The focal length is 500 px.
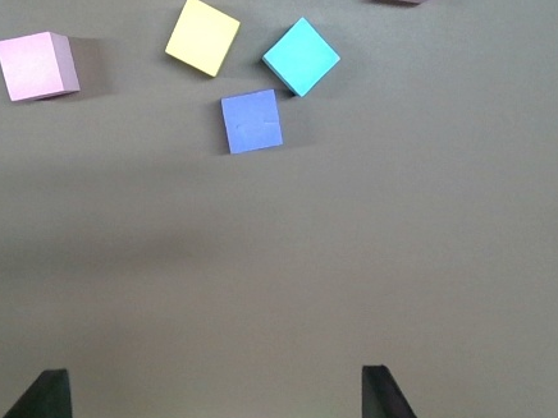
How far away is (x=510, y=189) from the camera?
2.133ft

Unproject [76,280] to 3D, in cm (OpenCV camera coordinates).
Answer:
(-26.5, 9.4, 63.5)

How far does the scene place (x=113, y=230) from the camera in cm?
62.2

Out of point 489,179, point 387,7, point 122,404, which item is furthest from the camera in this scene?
point 122,404

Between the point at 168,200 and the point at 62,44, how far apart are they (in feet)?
0.716

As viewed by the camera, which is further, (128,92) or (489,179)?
(489,179)

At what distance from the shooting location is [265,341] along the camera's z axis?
68.0cm

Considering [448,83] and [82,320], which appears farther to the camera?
[82,320]

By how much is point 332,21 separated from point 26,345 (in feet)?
1.896

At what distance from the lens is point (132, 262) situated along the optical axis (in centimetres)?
63.6

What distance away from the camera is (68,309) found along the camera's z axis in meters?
0.645

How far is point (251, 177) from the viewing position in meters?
0.620

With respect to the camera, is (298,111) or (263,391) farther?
(263,391)

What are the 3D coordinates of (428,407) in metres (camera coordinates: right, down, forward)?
(0.212, 0.283, 0.726)

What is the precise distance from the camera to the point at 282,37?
56.9cm

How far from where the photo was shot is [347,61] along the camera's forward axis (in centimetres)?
59.3

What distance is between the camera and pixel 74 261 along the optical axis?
629 mm

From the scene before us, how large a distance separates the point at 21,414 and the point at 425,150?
579 mm

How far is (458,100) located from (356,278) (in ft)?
0.850

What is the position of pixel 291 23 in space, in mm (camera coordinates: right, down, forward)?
(14, -218, 577)

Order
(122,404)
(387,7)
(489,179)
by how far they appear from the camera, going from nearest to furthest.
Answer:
(387,7), (489,179), (122,404)

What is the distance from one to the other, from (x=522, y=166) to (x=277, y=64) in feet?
1.138

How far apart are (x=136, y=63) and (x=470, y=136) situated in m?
0.419
